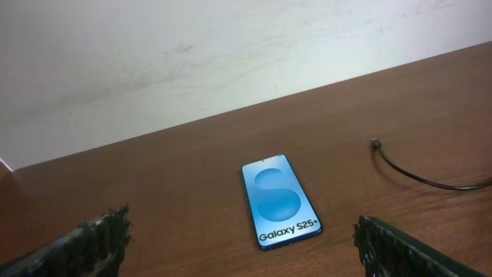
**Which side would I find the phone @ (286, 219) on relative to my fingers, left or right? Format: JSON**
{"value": "right"}

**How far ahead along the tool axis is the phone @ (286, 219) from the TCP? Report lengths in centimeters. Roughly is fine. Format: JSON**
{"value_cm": 15}

